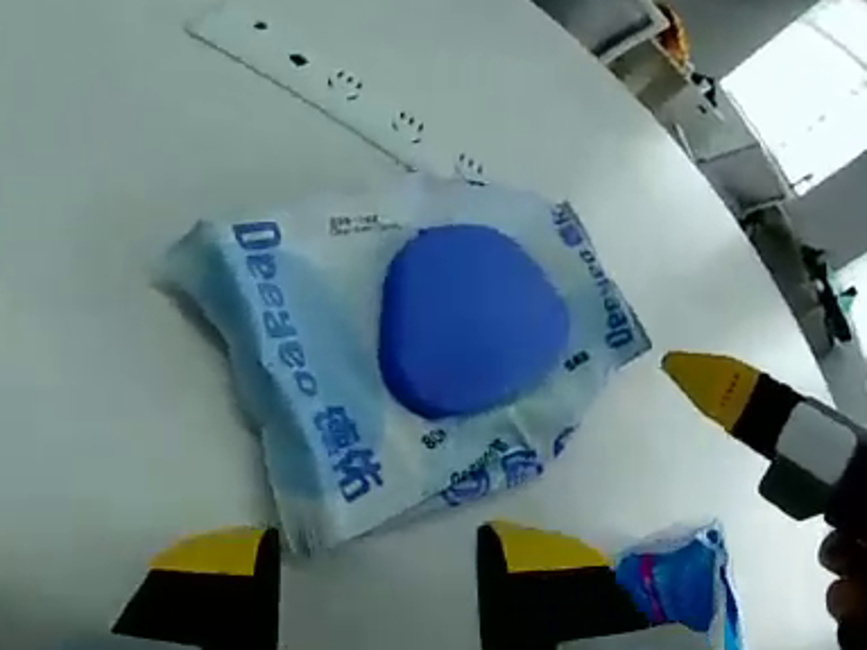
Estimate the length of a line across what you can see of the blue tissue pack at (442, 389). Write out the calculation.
Real size ≈ 14.1 cm
Opposite edges: (349, 198), (493, 493)
Size in the image = √((493 - 349)² + (493 - 198)²) = 328 px
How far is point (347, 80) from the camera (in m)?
0.28
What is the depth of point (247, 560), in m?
0.08
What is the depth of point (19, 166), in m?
0.15
